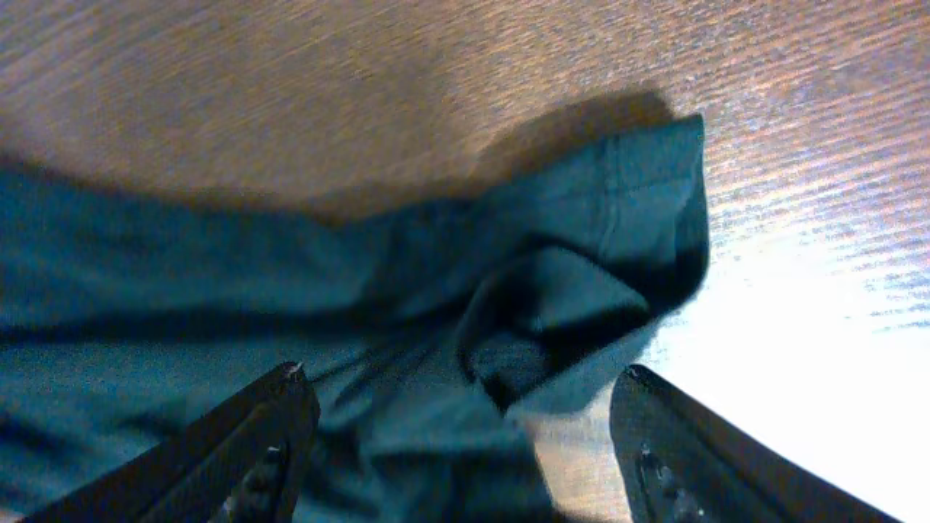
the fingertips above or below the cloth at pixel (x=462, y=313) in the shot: below
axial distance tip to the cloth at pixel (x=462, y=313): 6 centimeters
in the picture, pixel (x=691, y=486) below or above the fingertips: below
